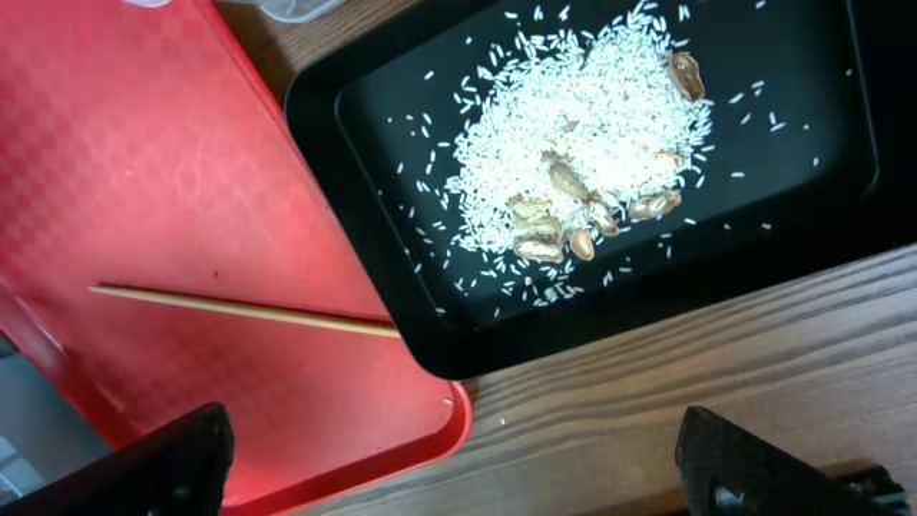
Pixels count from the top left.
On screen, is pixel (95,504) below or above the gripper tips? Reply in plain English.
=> In the photo, pixel (95,504) is below the gripper tips.
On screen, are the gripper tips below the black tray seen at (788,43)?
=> Yes.
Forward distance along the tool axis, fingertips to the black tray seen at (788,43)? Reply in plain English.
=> Still 17.0 cm.
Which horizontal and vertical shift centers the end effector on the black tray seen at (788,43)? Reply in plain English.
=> You'd go 15.8 cm right and 7.2 cm up.
